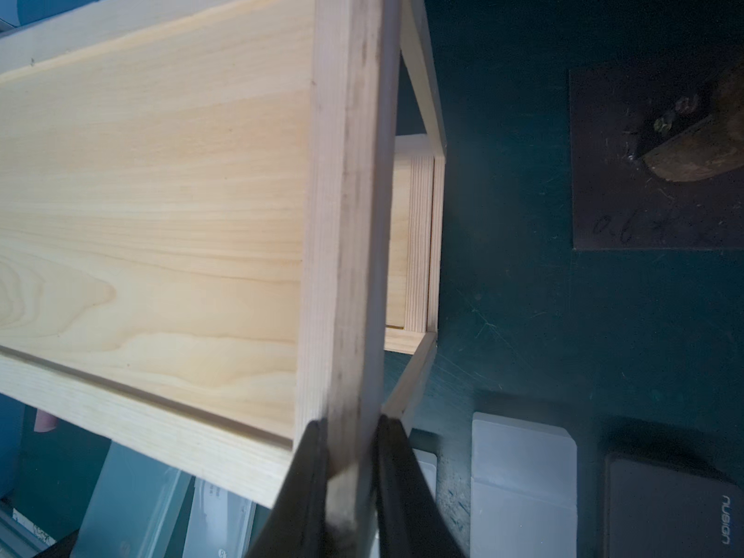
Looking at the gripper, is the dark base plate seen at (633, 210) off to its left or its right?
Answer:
Right, no doubt.
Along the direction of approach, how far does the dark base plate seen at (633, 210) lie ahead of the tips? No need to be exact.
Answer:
Looks like 17 centimetres.
